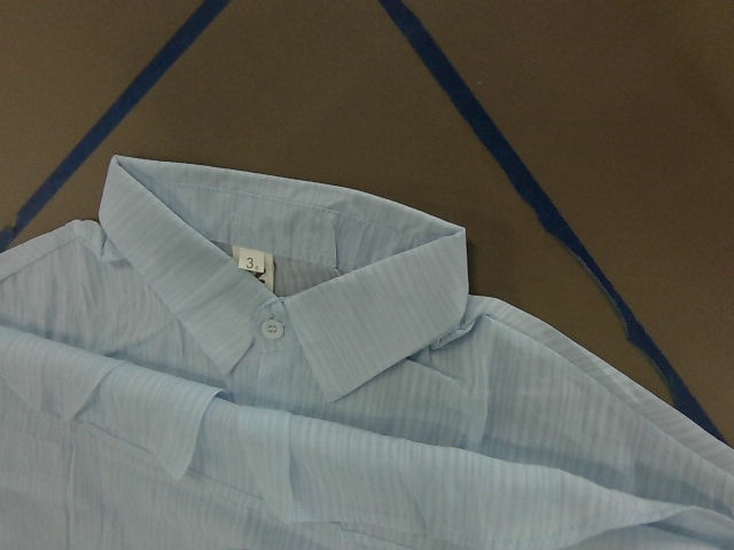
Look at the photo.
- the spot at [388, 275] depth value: 27 centimeters
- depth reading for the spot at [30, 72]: 31 centimeters
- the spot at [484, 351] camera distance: 27 centimeters
